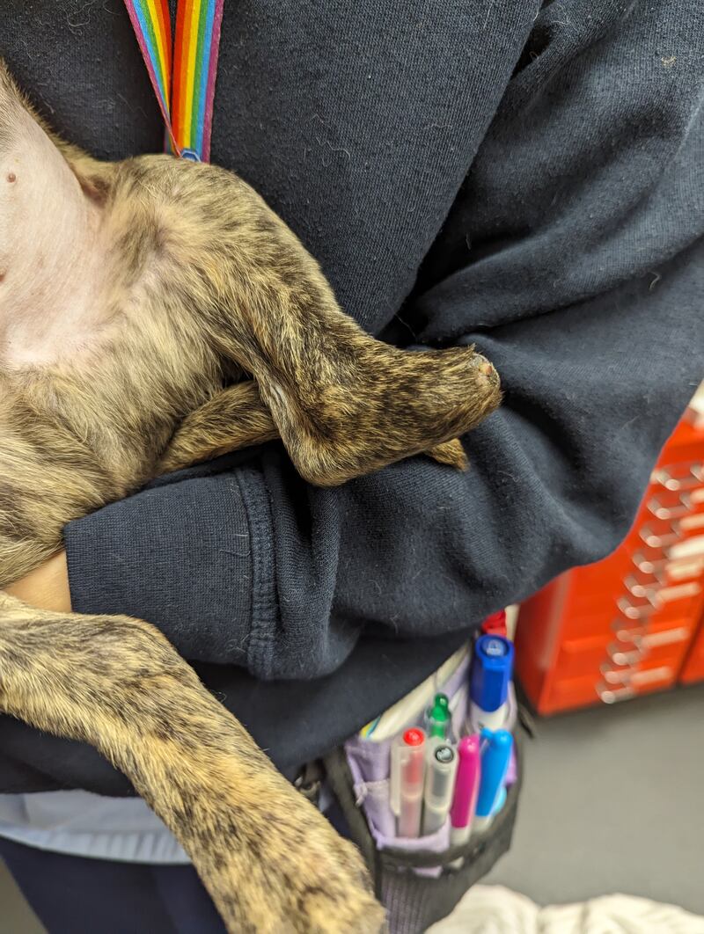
What gripper opening do I need for the pink marker pen at [465, 791], in centimeters? Number only. -> 1.0
I'm curious how wide the sweatshirt cuff is. Use centimeters. Number only. -> 7.0
the red marker pen at [407, 782] how wide
Use centimeters. Number only. -> 1.3
More than 2 cm wide: is that true of the blue marker pen at [492, 777]? Return a boolean. -> false
Kindly provide the distance between the pink marker pen at [465, 791] and the sweatshirt cuff at [184, 566]. Use centimeters. Number only. -> 16.7
Measure the straight-line distance from the blue marker pen at [492, 777] to the red marker pen at [407, 782]. Use centimeters. Number only. -> 3.9
